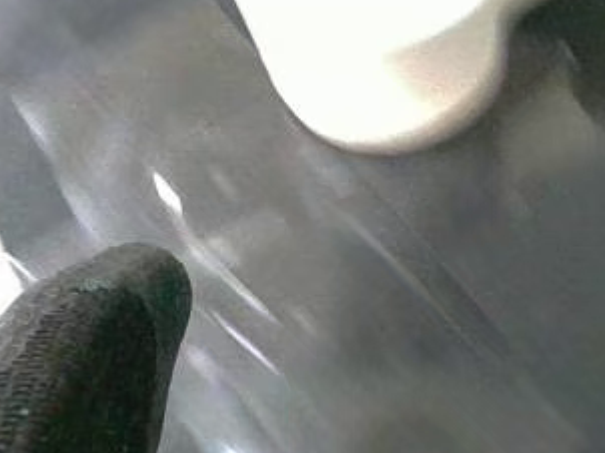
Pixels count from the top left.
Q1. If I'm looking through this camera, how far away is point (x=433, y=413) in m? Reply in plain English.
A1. That's 0.146 m.

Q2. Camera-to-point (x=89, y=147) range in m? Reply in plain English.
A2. It's about 0.199 m away.

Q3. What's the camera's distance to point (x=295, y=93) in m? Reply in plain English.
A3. Around 0.186 m.

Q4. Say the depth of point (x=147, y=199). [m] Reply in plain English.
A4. Looks like 0.187 m.

